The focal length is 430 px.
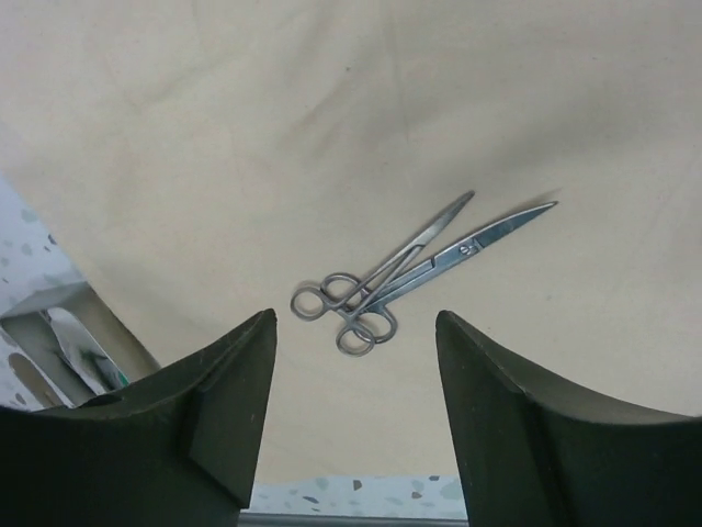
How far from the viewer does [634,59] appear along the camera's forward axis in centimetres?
15.2

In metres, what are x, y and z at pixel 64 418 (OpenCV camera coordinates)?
(-0.031, 0.016, 0.045)

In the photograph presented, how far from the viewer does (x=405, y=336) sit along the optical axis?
0.835 feet

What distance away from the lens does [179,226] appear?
25.2cm

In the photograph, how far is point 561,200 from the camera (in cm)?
18.6

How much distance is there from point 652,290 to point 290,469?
1.025 ft

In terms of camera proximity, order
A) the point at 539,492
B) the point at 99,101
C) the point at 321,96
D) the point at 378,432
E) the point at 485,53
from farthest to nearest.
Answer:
the point at 378,432 > the point at 99,101 > the point at 321,96 > the point at 485,53 > the point at 539,492

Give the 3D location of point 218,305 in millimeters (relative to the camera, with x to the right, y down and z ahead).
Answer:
(-92, 23, 281)

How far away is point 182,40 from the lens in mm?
190

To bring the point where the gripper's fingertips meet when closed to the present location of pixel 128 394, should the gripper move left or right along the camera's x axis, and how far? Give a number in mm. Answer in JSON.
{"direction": "left", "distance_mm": 41}

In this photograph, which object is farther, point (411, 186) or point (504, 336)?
point (504, 336)

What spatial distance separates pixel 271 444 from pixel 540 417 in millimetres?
334

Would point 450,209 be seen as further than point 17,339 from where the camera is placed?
No

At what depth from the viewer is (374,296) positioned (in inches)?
9.55

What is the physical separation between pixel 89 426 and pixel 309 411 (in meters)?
0.285

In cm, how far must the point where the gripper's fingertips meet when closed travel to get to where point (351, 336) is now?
11.8

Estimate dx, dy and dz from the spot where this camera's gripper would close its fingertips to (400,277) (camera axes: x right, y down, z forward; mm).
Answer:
(23, -14, 82)

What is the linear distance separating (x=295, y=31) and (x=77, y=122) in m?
0.138

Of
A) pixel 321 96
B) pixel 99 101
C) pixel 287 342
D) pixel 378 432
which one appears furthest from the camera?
pixel 378 432

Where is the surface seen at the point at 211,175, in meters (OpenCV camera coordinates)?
(-0.078, -0.050, 0.226)

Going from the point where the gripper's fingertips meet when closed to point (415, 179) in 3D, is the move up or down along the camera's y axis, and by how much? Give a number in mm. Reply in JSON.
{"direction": "up", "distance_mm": 60}

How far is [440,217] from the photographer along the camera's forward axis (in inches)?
8.12

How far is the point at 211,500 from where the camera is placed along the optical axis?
8.8cm

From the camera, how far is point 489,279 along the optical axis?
0.715 ft

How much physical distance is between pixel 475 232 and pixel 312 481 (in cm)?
29.3

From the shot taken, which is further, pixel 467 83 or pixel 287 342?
pixel 287 342
